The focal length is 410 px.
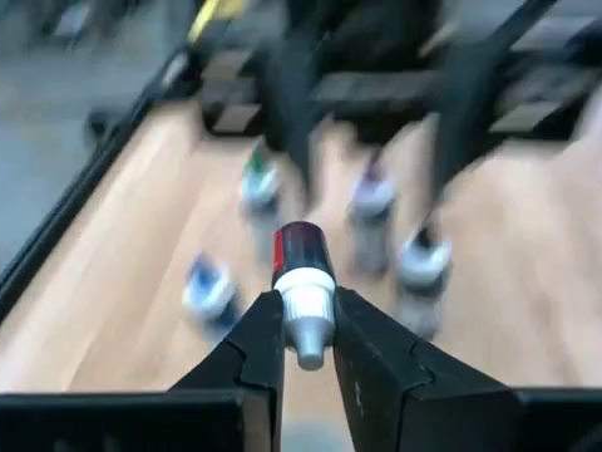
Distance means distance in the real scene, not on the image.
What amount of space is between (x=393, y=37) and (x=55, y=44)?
14.682 ft

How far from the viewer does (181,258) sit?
16.16 inches

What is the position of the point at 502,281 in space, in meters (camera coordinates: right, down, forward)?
(0.165, 0.046, 0.349)

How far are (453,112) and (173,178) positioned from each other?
43.1 cm

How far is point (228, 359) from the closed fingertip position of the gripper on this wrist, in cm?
4.5

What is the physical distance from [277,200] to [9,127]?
3.027 m

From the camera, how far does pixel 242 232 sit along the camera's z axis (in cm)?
42.8

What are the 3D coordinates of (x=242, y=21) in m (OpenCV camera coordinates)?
(-0.026, -0.091, 0.180)

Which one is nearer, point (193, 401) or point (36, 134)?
point (193, 401)

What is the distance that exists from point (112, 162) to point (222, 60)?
43.6cm

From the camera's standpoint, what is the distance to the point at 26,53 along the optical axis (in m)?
3.575

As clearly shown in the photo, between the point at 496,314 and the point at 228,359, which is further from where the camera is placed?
the point at 496,314

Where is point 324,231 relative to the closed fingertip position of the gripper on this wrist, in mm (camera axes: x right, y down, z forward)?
(22, -14, 308)

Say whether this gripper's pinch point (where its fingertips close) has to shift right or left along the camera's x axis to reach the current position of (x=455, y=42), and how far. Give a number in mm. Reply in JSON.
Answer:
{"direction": "right", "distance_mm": 59}

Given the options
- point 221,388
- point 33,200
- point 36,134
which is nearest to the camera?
point 221,388

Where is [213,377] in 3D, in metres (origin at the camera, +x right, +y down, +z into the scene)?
(-0.013, 0.023, 0.061)

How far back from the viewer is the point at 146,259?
1.362ft

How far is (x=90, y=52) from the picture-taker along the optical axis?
3381mm

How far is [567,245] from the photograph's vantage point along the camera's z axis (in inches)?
14.51

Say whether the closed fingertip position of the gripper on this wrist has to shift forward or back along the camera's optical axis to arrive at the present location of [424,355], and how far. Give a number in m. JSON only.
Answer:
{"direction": "back", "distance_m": 0.040}

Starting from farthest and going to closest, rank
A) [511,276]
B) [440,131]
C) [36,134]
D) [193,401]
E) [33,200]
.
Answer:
[36,134], [33,200], [511,276], [440,131], [193,401]

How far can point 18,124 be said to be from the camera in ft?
8.482

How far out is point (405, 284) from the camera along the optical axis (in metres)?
0.280

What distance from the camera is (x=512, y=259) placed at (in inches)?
14.36

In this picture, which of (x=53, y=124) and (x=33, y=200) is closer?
(x=33, y=200)

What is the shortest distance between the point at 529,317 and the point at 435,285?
0.330ft

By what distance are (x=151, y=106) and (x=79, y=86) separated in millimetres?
2772
